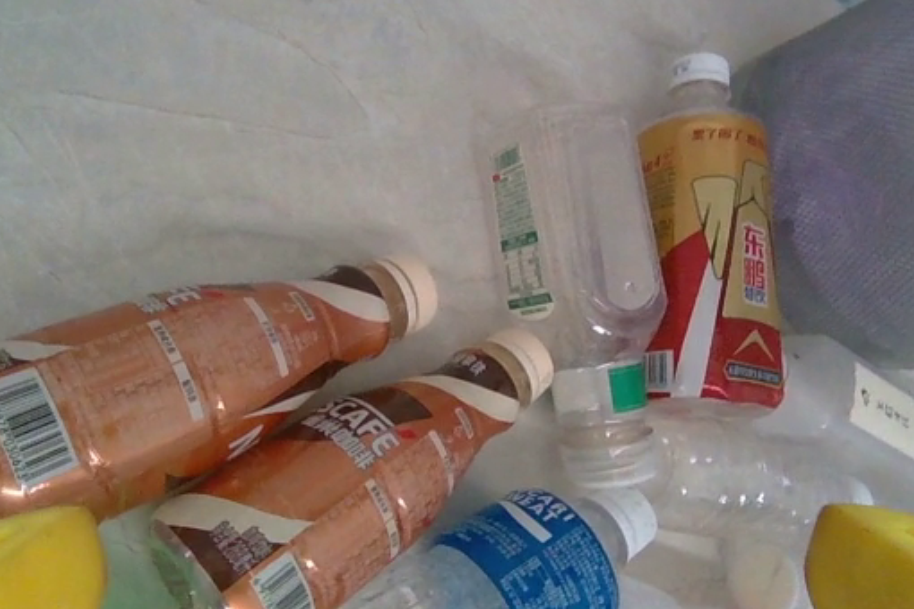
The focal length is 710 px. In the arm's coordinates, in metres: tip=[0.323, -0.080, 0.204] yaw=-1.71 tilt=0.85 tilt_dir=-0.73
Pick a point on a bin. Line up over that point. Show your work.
Bin: at (909, 187)
Where the gripper would land: (204, 486)
Error right in the picture ≈ 0.280 m
Error up in the picture ≈ 0.120 m
Picture right, in the arm's axes = (cos(yaw), sin(yaw)) = (cos(-1.71), sin(-1.71)) = (-0.139, -0.990)
Picture up, in the arm's axes = (-sin(yaw), cos(yaw)) = (0.990, -0.139)
Move = error right × picture right + error up × picture up = 0.280 × (-0.139, -0.990) + 0.120 × (0.990, -0.139) = (0.080, -0.294) m
Goal = tip + move = (0.323, -0.080) + (0.080, -0.294) = (0.403, -0.374) m
Distance to move = √(0.080² + (-0.294)²) = 0.305 m
Lined up to begin with (within 0.02 m)? 0.305 ≥ 0.02, so no
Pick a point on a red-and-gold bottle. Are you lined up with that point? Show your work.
Red-and-gold bottle: at (710, 260)
Where the gripper would land: (204, 486)
Error right in the picture ≈ 0.209 m
Error up in the picture ≈ 0.089 m
Picture right, in the arm's axes = (cos(yaw), sin(yaw)) = (cos(-1.71), sin(-1.71)) = (-0.139, -0.990)
Picture up, in the arm's axes = (-sin(yaw), cos(yaw)) = (0.990, -0.139)
Move = error right × picture right + error up × picture up = 0.209 × (-0.139, -0.990) + 0.089 × (0.990, -0.139) = (0.059, -0.219) m
Goal = tip + move = (0.323, -0.080) + (0.059, -0.219) = (0.382, -0.299) m
Distance to move = √(0.059² + (-0.219)²) = 0.227 m
Lined up (within 0.02 m)? 0.227 ≥ 0.02, so no
